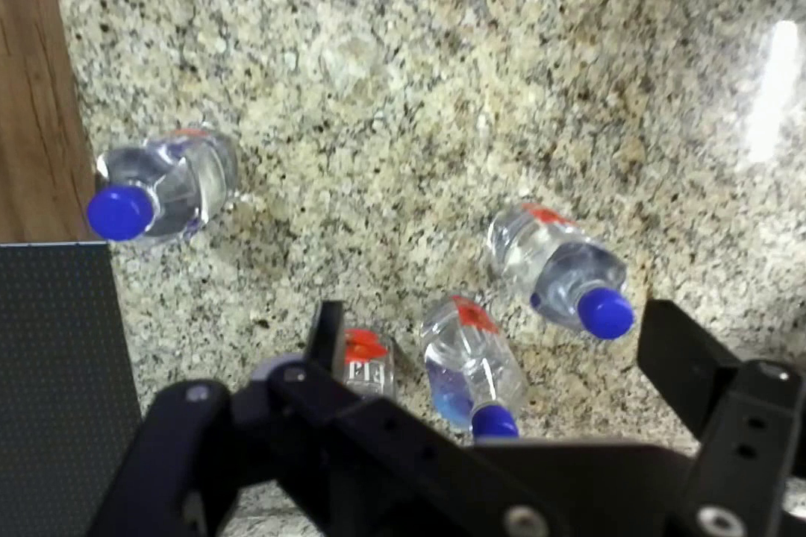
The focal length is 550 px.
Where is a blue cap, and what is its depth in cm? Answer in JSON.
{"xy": [605, 314], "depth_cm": 33.7}
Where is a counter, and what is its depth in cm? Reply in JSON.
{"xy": [375, 112], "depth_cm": 46.3}
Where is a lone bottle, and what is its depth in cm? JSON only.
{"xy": [171, 175], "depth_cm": 33.2}
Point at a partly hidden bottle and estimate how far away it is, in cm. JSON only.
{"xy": [369, 373], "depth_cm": 44.2}
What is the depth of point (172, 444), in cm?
9.5
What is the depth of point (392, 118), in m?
0.466
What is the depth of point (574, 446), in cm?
9.8
